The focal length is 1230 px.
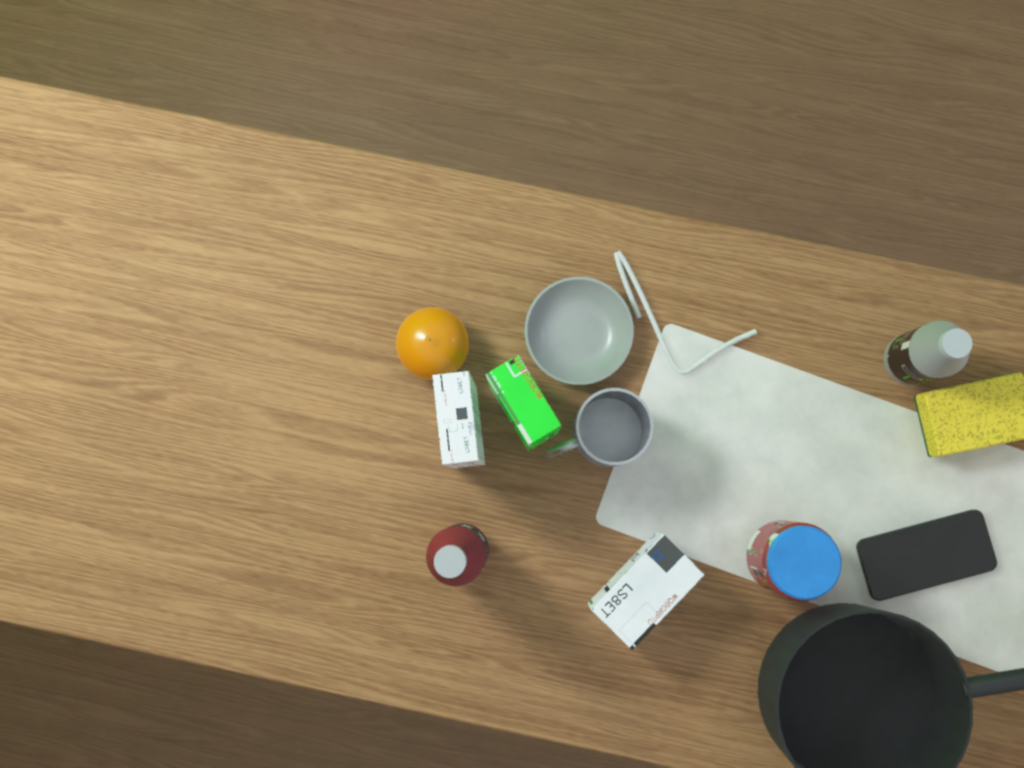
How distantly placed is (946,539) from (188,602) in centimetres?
85.0

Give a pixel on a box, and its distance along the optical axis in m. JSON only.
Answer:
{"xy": [523, 402], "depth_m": 1.221}

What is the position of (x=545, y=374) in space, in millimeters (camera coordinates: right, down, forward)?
(38, -11, 1399)

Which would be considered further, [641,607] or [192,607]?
[192,607]

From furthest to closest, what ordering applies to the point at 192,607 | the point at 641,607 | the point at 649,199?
the point at 649,199 > the point at 192,607 > the point at 641,607

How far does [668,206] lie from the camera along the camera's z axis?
6.993 ft

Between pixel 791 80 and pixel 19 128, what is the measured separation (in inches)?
51.25

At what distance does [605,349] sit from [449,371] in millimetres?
182

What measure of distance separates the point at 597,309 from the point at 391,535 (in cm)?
34.6

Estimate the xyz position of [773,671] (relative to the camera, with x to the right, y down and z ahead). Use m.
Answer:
(0.275, 0.302, 1.293)

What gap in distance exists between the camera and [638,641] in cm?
129.3

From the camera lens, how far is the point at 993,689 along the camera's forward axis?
4.086ft

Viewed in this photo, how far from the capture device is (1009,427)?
4.415ft

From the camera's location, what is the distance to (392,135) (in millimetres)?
2148

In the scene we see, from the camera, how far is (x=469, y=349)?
1402mm

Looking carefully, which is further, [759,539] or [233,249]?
[233,249]

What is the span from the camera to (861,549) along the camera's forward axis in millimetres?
1368

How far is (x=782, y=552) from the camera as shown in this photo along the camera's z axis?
4.135 ft

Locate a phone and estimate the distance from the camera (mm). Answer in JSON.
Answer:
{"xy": [926, 555], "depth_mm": 1366}
